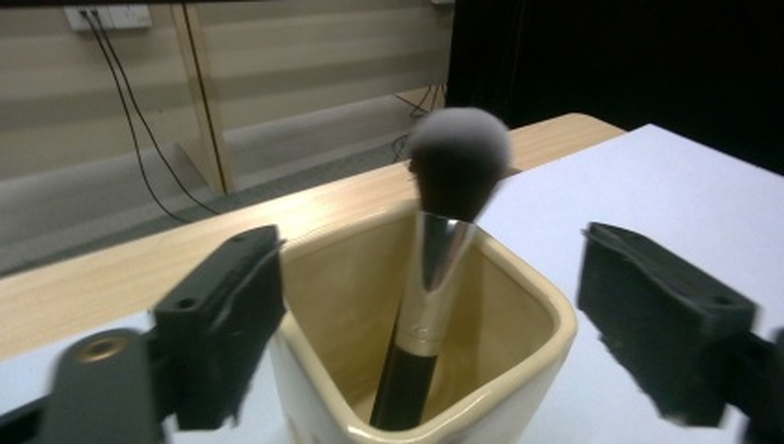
The location of the shiny silver ferrule at (x=444, y=235): how do I move the cream square cup at (x=513, y=326) there, using the camera's left/right, up/down and forward/back?
2.6 centimetres left, then 3.3 centimetres up, then 0.8 centimetres back
Is the shiny silver ferrule at (x=444, y=235) too wide for the jaws at an opening of 4 centimetres?
no
